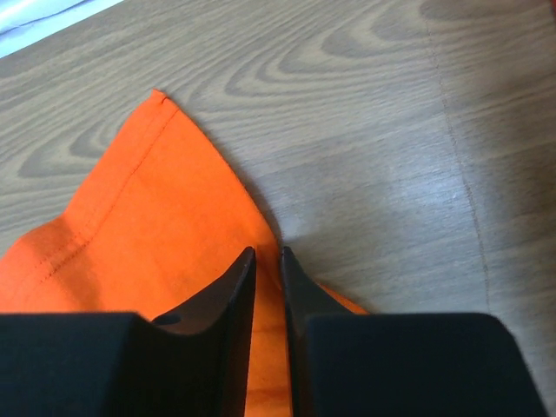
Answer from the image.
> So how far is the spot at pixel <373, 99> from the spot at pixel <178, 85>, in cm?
Around 9.2 cm.
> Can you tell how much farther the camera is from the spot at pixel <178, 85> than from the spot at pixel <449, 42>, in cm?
Approximately 2.7 cm.
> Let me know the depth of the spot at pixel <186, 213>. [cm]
Its depth is about 16.2 cm.
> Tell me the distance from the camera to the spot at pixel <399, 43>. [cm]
That's 14.1 cm.
